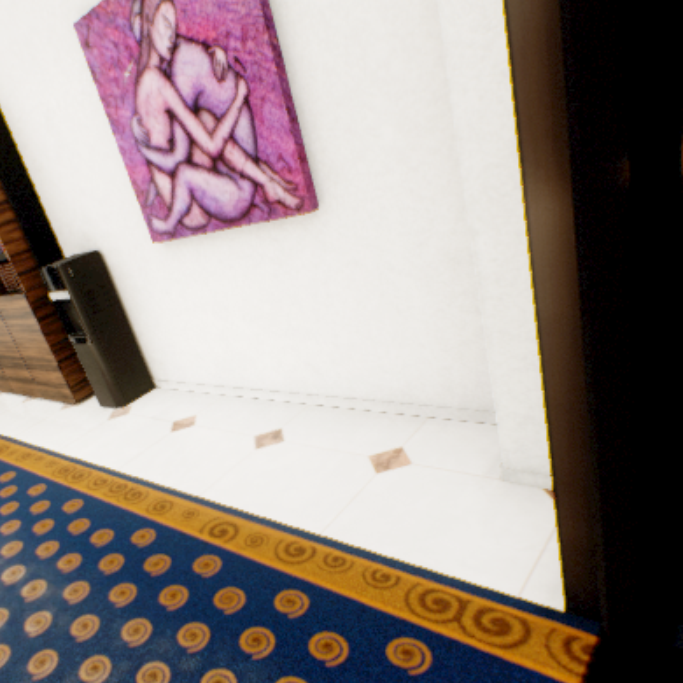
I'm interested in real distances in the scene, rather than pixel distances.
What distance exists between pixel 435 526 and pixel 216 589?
2.75 feet

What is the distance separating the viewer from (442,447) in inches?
100

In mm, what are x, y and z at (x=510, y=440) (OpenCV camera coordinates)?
(605, 378, 2148)

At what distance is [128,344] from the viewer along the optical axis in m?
3.98

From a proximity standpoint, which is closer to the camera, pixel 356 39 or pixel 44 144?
pixel 356 39

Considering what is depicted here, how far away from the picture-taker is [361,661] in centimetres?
155

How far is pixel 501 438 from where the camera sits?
216cm

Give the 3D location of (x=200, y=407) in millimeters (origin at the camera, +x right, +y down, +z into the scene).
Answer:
(-946, 447, 3605)

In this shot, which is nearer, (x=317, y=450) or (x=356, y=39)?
(x=356, y=39)

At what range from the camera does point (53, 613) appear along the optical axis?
197cm

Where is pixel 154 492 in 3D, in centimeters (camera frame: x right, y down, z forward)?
(-95, 78, 267)

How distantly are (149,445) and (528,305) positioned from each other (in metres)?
2.31

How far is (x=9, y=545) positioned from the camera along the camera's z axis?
2.50 m

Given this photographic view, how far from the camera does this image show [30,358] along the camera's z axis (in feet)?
14.2

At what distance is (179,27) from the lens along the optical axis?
262cm

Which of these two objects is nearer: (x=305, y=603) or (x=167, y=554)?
(x=305, y=603)

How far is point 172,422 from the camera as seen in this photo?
11.4ft

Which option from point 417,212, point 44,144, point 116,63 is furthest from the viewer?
point 44,144

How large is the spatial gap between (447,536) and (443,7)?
64.0 inches

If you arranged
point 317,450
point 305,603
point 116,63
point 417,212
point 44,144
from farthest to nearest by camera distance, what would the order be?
1. point 44,144
2. point 116,63
3. point 317,450
4. point 417,212
5. point 305,603

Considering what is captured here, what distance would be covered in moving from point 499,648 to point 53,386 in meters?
3.97

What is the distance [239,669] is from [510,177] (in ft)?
5.50

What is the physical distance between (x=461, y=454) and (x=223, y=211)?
5.54 feet
